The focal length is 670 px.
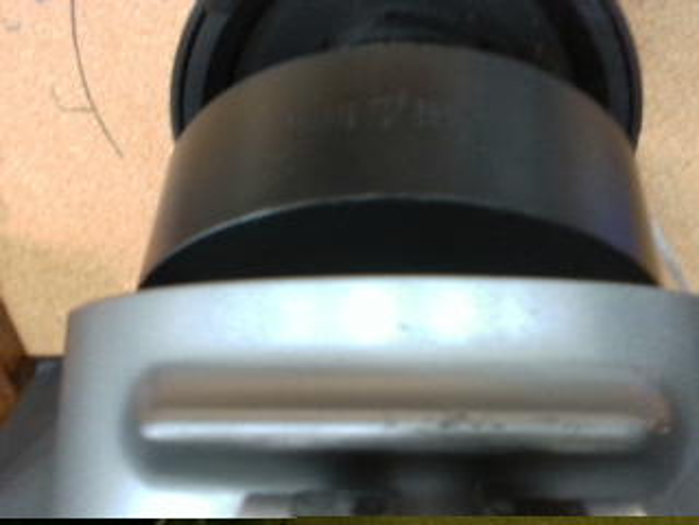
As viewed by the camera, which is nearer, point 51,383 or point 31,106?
point 31,106

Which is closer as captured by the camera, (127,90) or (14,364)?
(127,90)

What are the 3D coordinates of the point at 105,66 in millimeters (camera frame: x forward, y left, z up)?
(454, 172, 131)

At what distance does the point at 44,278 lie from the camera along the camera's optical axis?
1.853ft

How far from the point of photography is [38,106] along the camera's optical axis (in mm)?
474

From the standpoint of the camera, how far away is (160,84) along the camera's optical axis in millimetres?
459

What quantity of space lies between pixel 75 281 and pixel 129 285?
46mm

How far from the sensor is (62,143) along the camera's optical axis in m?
0.490

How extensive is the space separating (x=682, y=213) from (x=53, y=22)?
1.489 feet

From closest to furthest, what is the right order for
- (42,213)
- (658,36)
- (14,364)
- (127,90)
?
(658,36), (127,90), (42,213), (14,364)

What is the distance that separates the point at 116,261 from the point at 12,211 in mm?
86

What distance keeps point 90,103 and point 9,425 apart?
29.0cm

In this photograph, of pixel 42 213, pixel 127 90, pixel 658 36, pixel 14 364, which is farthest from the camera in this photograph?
pixel 14 364

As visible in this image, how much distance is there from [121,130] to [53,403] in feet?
0.837

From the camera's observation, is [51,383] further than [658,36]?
Yes

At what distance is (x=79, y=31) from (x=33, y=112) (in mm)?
75

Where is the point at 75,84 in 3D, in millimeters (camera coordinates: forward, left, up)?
(463, 196, 122)

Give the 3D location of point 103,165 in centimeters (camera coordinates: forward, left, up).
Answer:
(49.8, 19.1, 7.1)

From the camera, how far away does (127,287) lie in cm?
56.4

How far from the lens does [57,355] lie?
617 mm

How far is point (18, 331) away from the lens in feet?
1.975

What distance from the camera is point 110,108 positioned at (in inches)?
18.55

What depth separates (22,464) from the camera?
1.721 ft
